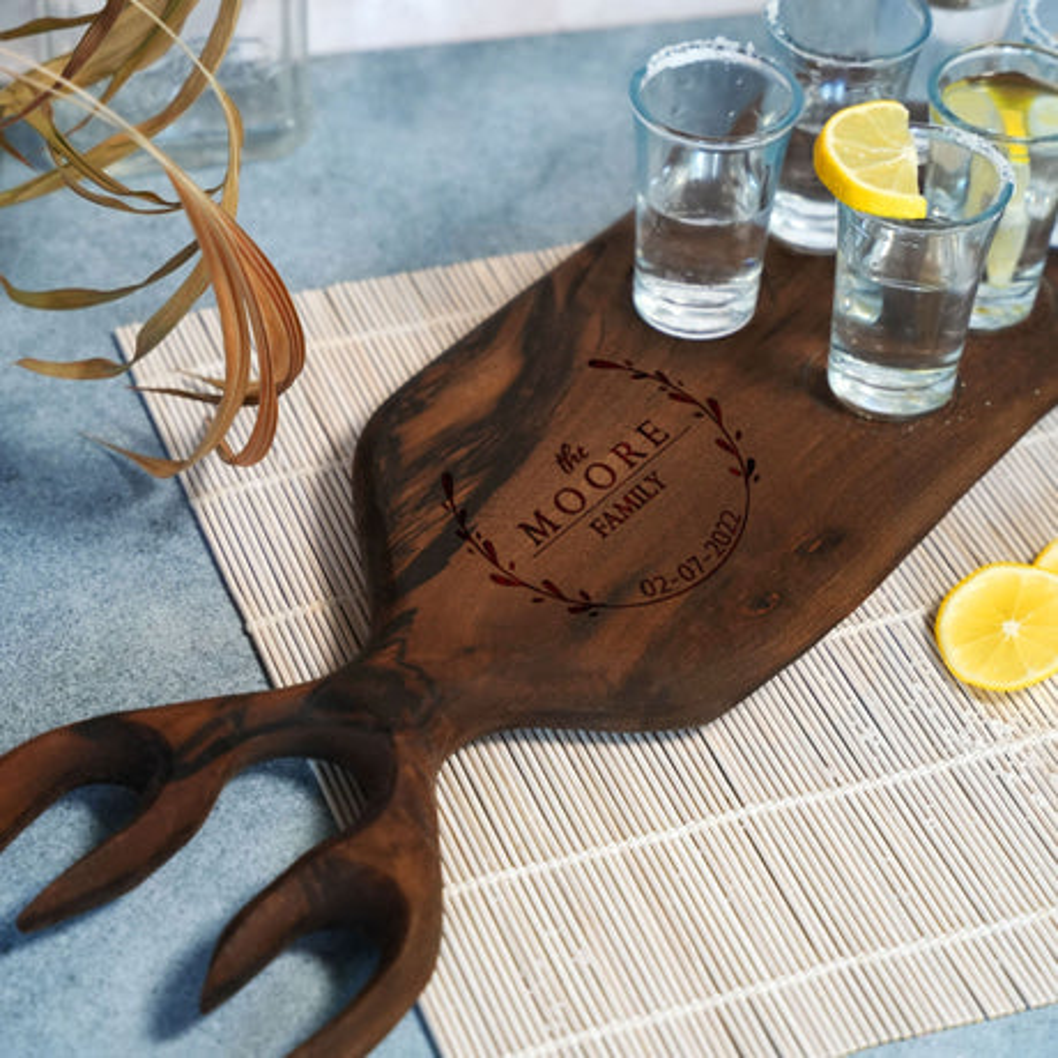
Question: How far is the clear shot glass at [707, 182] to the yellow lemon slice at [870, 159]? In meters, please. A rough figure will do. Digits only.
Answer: 0.05

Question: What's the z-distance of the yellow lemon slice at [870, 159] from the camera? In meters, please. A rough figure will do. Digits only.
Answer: 0.64

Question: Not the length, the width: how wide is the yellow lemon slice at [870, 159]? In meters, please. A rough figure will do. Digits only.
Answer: 0.03

